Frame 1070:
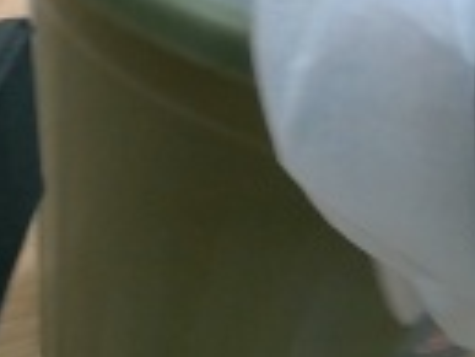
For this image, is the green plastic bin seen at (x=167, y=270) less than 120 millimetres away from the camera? no
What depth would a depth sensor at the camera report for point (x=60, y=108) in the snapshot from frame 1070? 201 millimetres
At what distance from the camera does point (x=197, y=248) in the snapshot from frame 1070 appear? 200 millimetres
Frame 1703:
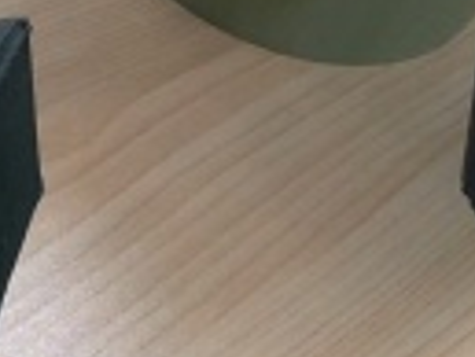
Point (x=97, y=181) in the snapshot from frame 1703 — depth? 238 millimetres
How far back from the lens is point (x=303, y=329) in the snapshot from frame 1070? 211 millimetres
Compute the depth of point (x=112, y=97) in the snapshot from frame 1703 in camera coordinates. 256 millimetres
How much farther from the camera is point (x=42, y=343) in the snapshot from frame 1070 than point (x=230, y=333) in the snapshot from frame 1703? 86 millimetres
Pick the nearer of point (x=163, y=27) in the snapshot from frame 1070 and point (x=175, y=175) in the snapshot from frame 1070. point (x=163, y=27) in the snapshot from frame 1070
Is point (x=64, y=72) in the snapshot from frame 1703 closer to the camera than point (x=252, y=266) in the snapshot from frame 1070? no
